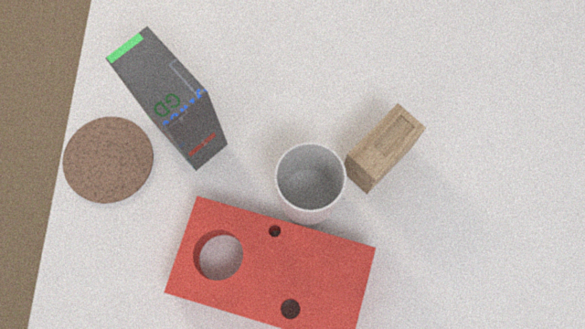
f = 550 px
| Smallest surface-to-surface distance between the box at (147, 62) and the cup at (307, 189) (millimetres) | 71 |
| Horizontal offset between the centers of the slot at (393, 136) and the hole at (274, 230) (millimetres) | 143 |
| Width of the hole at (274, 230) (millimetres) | 12 |
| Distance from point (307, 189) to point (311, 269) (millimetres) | 90 |
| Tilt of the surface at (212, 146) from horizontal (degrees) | 90 |
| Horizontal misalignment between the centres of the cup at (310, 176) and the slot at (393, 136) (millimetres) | 92 |
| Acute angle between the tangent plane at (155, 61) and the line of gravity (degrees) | 90 |
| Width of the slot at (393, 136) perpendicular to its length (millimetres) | 18 |
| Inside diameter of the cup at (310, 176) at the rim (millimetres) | 60 |
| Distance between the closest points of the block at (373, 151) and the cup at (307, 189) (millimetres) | 14 |
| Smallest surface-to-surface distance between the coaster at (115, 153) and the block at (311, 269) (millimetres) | 65 |
